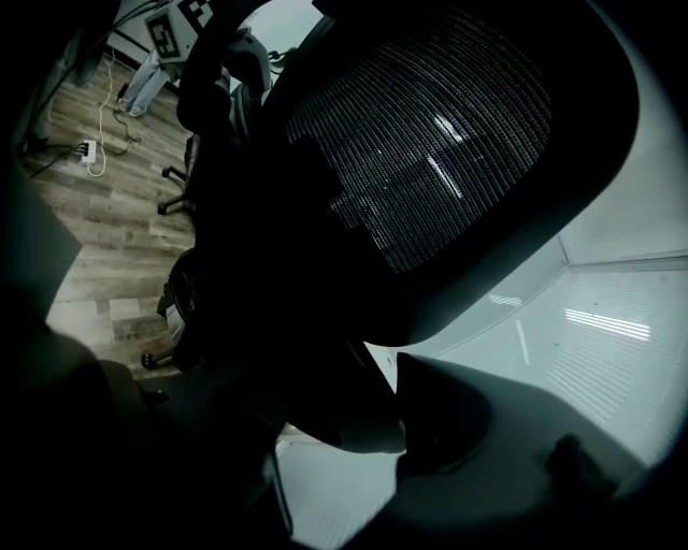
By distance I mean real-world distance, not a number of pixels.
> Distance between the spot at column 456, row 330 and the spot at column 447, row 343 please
4.0 inches.
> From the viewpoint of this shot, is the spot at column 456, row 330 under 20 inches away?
Nope.
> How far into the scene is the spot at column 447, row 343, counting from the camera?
36.3 inches.
